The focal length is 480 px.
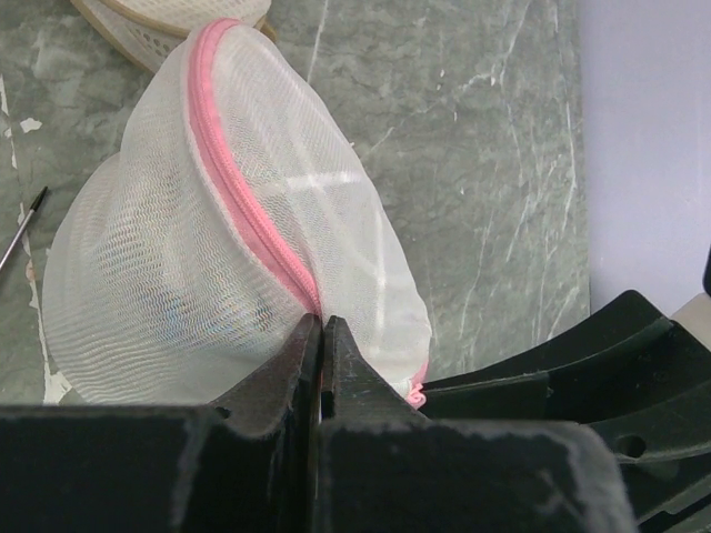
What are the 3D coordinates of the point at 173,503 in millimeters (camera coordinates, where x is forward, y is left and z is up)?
(30, 12, -15)

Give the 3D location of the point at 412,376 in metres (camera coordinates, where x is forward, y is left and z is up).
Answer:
(0.182, -0.022, -0.042)

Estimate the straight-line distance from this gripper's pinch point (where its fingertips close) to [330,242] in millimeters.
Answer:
27

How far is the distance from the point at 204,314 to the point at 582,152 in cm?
58.9

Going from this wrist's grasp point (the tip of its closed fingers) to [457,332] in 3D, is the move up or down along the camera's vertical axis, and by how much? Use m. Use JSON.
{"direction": "down", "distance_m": 0.042}

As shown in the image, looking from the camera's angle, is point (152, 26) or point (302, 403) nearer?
point (302, 403)

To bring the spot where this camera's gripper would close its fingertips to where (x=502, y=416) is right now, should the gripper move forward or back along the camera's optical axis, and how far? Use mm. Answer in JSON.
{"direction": "forward", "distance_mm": 48}

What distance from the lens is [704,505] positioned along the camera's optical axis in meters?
0.17

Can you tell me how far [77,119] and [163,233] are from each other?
0.465 feet

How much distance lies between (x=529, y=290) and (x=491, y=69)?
23.2 centimetres

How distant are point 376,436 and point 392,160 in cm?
36.4

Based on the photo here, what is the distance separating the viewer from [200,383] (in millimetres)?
153

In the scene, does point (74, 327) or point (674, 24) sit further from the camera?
point (674, 24)

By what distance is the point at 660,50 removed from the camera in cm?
57.7

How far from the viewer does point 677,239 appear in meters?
0.59

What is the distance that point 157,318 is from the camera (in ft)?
0.46

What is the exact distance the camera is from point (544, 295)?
1.788ft

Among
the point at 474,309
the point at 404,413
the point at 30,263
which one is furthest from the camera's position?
the point at 474,309

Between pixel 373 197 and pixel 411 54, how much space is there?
10.11 inches

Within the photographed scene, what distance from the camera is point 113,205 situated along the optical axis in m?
0.15

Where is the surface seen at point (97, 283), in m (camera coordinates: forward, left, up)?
(0.146, 0.080, -0.005)

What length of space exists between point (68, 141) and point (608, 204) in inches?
24.95

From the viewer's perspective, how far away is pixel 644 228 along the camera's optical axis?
61.8 centimetres

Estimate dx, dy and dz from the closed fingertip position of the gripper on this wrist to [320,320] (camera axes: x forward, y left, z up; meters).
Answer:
(-0.012, 0.001, 0.003)

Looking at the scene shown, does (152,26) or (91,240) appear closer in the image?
(91,240)

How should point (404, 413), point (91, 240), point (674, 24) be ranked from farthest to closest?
point (674, 24), point (91, 240), point (404, 413)

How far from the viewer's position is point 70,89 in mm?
234
